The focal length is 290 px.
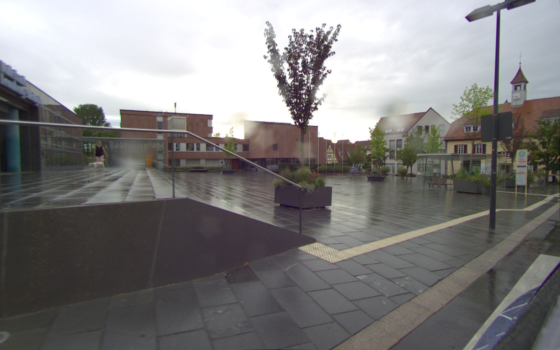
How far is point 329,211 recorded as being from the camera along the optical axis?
9282 millimetres

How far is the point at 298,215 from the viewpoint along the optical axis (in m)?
8.36

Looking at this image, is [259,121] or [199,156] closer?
[199,156]

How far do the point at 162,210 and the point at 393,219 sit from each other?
264 inches

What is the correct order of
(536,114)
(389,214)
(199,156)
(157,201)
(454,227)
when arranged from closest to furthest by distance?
1. (157,201)
2. (454,227)
3. (389,214)
4. (536,114)
5. (199,156)

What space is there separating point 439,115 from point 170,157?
207ft

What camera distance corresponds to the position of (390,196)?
15698mm

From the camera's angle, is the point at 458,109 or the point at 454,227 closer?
the point at 454,227

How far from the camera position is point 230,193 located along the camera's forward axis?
569 inches

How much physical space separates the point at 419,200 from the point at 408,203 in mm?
2059

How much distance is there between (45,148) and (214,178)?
47657 mm

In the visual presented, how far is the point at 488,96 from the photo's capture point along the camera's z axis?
65.8ft

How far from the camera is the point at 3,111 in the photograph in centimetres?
1192

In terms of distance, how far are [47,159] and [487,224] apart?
1925 cm

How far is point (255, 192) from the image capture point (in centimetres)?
1493

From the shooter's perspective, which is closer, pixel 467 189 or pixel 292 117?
pixel 292 117

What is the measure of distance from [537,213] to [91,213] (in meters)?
14.5

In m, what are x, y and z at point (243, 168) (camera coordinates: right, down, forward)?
(-7.33, -0.73, 64.22)

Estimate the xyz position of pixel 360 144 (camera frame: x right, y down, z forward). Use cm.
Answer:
(1820, -572, 6261)

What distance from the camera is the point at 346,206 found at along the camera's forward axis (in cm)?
1089

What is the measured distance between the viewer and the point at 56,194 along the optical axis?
4038mm

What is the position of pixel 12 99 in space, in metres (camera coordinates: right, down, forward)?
(-10.99, -2.89, 12.09)

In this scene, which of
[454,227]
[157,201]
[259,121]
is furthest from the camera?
[259,121]
